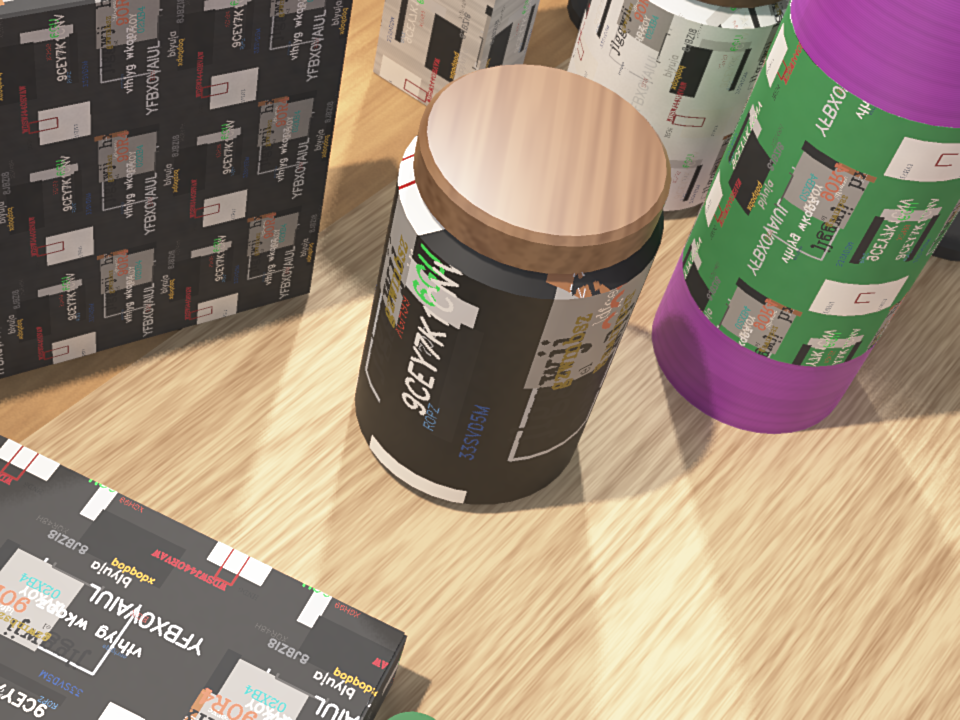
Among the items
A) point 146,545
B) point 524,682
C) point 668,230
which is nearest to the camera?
point 146,545

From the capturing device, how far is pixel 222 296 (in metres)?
0.505

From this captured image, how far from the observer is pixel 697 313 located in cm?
50.8

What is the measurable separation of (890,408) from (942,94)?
172 millimetres

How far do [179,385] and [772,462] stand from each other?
20.9 cm

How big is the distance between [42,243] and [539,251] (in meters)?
0.157

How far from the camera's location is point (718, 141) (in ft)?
1.838

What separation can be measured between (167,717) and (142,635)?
25 millimetres

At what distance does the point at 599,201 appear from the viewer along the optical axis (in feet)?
1.307

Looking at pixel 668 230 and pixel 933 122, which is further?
pixel 668 230

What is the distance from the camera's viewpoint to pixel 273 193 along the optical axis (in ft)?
1.564

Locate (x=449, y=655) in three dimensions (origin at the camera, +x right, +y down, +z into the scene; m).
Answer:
(-0.009, 0.091, 0.449)

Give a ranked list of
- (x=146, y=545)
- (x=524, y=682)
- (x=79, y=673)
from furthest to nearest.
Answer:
(x=524, y=682) > (x=146, y=545) > (x=79, y=673)

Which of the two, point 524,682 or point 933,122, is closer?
point 933,122

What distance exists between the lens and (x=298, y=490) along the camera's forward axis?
18.75 inches

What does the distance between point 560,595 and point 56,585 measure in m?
0.158

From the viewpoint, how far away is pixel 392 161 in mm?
582

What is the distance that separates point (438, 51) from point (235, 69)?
170 millimetres

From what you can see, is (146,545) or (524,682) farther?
(524,682)

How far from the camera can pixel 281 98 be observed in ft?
1.460

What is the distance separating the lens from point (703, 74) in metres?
0.528

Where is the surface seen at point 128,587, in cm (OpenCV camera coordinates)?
(-9.8, 6.4, 40.8)

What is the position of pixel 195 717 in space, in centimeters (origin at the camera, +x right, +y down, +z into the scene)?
(-7.6, 9.5, 38.8)
